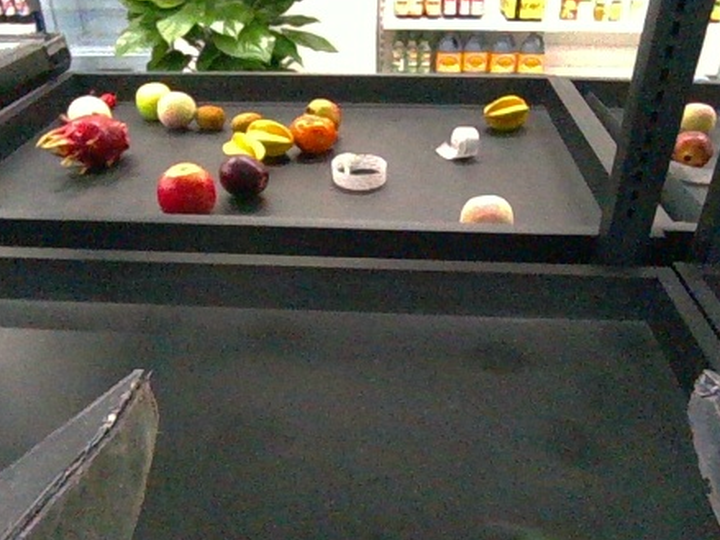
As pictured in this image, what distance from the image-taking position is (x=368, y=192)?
112.6 cm

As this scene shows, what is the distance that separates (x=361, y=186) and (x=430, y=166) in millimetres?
152

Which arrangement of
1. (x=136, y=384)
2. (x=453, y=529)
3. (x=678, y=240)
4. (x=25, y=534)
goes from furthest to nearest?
(x=678, y=240) > (x=453, y=529) > (x=136, y=384) > (x=25, y=534)

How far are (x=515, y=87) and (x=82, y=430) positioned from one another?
149.7 cm

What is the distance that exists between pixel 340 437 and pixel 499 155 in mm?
753

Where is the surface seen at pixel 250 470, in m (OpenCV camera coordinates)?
(-0.106, 0.192, 0.637)

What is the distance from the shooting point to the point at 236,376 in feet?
2.445

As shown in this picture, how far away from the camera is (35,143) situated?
52.38 inches

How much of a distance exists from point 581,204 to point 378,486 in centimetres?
65.2

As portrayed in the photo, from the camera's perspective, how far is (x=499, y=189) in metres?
1.127

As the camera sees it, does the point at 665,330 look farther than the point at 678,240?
No

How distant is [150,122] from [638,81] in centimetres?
104.3

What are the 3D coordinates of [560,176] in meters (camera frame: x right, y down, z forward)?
(0.358, -0.168, 1.164)

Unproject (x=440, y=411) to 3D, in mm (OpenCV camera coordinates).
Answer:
(85, 148, 697)

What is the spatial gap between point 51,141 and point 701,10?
1.047 m

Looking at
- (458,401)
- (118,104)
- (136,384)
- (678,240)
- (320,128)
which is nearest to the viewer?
(136,384)

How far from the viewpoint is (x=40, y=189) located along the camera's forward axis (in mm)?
1150

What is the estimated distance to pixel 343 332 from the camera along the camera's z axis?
31.81 inches

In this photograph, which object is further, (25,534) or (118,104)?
(118,104)

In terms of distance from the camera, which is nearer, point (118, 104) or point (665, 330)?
point (665, 330)

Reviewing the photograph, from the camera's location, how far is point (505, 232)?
0.872 meters

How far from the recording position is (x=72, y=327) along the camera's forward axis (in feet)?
2.713

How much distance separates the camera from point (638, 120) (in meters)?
0.730
